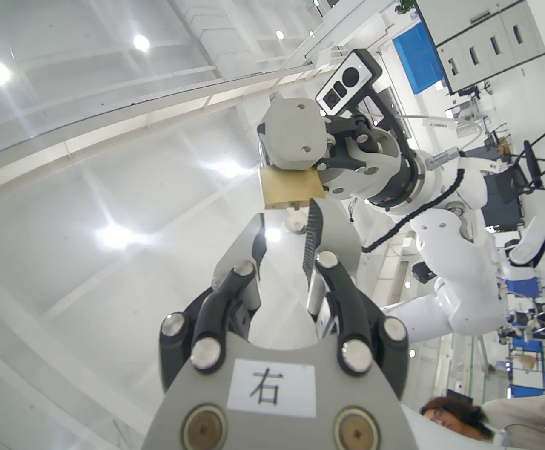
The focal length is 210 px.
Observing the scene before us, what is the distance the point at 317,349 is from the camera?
0.064 meters

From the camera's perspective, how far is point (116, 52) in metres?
3.439

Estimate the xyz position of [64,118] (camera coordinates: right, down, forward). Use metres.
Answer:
(-3.451, -1.549, 2.973)

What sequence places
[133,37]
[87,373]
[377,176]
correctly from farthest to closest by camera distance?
[133,37] → [87,373] → [377,176]

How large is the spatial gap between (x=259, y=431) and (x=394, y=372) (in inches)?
1.72

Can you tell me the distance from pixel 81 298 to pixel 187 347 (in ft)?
12.075

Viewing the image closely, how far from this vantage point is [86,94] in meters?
3.163

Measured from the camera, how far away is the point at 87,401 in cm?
214.9

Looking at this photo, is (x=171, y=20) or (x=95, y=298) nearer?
(x=95, y=298)

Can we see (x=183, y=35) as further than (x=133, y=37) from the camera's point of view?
Yes

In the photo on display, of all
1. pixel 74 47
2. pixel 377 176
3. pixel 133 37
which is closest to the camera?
pixel 377 176

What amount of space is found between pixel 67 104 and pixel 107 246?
248.5cm

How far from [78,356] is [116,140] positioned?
125.32 inches

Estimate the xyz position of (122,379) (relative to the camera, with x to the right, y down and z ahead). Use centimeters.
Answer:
(-208.2, 223.5, 248.9)

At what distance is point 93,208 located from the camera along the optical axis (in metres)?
2.902

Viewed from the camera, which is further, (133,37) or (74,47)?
(133,37)

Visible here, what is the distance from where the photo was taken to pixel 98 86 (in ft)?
10.766

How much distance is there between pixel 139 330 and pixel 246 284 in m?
3.685

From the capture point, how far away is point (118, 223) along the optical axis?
305.8 centimetres

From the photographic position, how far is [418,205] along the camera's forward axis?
0.852ft

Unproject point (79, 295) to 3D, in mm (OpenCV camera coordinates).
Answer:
(-2621, 1090, 2475)

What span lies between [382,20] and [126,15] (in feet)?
19.353

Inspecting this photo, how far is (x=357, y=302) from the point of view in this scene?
0.248 feet
